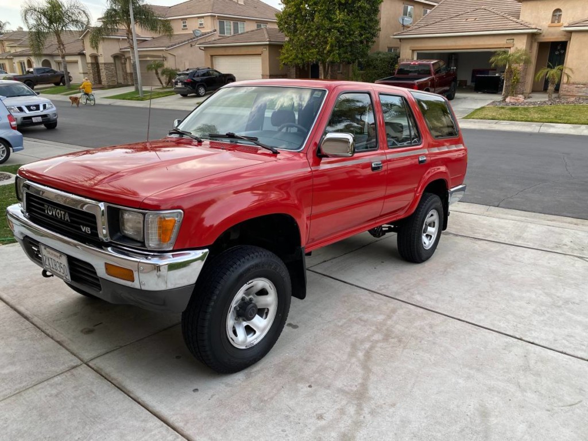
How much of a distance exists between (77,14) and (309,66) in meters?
22.0

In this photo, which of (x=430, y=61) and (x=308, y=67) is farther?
(x=308, y=67)

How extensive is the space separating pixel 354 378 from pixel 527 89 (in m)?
26.8

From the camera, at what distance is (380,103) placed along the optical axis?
14.9 ft

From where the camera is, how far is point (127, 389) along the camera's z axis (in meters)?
3.13

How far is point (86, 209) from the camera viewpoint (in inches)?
116

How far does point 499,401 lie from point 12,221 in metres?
3.59

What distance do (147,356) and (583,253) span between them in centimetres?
499

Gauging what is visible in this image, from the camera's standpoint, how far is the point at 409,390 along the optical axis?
3176 mm

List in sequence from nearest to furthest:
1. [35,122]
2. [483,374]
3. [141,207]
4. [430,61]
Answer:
[141,207] < [483,374] < [35,122] < [430,61]

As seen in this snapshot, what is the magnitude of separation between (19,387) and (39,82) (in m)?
46.9

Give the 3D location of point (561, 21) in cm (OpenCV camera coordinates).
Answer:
(1335, -993, 2420)

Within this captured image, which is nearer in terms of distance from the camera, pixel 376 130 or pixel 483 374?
pixel 483 374

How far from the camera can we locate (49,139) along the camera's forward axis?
14.8 meters

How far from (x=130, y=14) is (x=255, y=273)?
36.4m

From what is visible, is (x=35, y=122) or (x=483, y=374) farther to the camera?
(x=35, y=122)

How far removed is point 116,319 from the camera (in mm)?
4020

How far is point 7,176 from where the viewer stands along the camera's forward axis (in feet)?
28.9

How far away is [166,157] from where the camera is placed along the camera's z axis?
3.46 meters

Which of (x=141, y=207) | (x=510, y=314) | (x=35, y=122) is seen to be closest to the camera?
(x=141, y=207)

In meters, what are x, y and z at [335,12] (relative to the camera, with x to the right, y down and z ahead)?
(2.18, -11.01, 25.70)

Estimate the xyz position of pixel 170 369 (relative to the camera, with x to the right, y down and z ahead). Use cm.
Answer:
(-85, 103, 336)

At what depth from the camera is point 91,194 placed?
2926 millimetres
